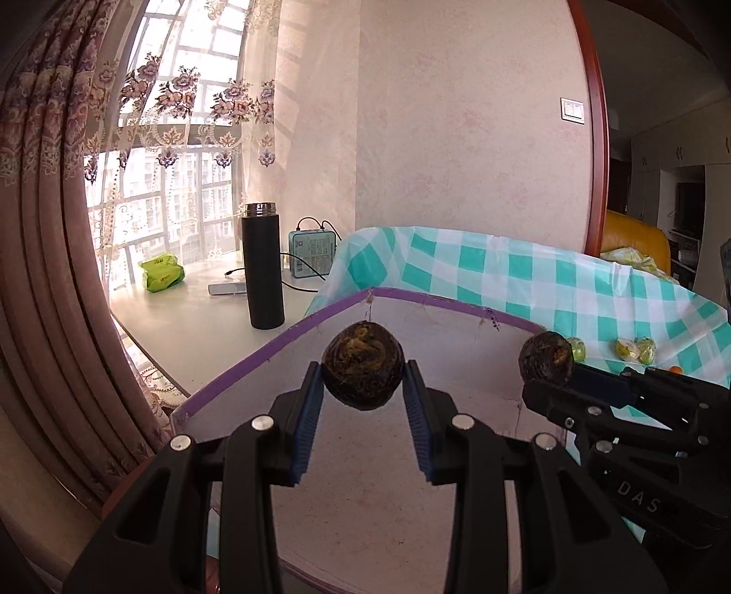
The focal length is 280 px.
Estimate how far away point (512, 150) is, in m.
0.774
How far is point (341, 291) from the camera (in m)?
0.370
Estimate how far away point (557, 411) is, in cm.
10.4
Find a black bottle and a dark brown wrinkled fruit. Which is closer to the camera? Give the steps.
Black bottle: at (260, 221), depth ≈ 41.3 cm
Dark brown wrinkled fruit: at (364, 359), depth ≈ 11.2 cm
Compare the depths: 11.2 < 41.3
Closer to the camera: dark brown wrinkled fruit
